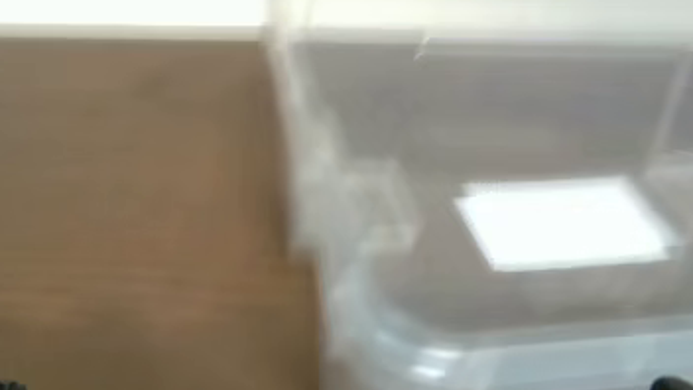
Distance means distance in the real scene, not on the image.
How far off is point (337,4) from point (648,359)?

approximately 512 mm

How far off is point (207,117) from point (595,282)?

approximately 296 mm

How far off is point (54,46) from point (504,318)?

approximately 447 mm

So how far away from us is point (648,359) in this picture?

approximately 165 mm

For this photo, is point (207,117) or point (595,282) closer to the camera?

point (595,282)

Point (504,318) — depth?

approximately 348 mm

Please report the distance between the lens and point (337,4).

approximately 616 mm

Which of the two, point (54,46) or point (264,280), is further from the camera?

point (54,46)

